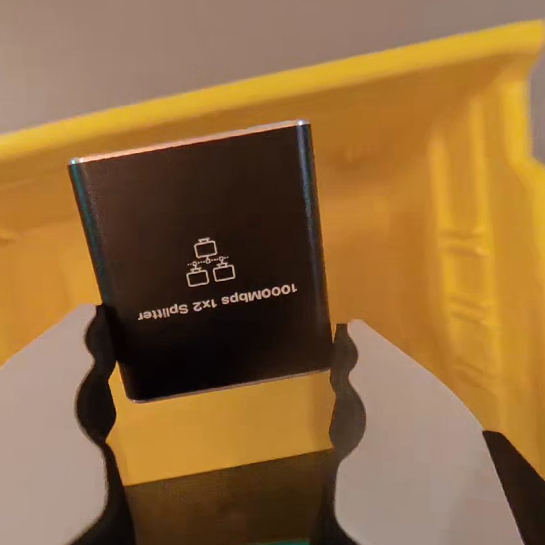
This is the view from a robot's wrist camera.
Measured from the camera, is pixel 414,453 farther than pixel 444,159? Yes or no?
no

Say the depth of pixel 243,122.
149mm

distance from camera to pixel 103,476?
74mm

